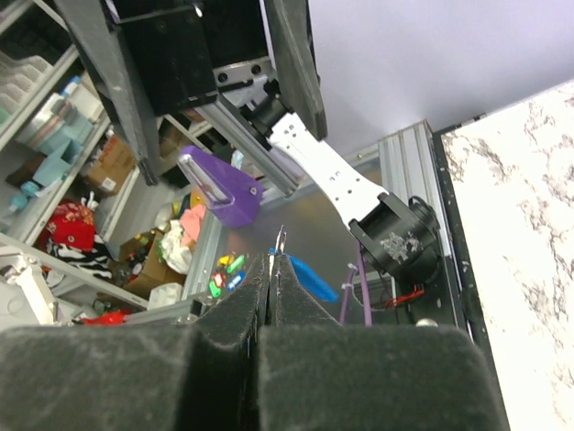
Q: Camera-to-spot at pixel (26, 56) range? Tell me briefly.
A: Approximately 2.11 meters.
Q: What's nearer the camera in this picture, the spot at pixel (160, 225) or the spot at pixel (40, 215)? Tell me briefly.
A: The spot at pixel (40, 215), by the look of it.
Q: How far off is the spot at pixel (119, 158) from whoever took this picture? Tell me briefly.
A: Its depth is about 2.16 meters.
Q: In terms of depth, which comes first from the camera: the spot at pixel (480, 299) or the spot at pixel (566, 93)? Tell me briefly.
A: Pretty sure it's the spot at pixel (480, 299).
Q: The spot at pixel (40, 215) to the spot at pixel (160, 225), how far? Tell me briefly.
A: 0.75 meters
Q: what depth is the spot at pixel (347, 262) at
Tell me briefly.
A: Around 0.59 meters.
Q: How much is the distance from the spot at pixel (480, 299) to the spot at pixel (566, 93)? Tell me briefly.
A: It's about 0.33 meters.
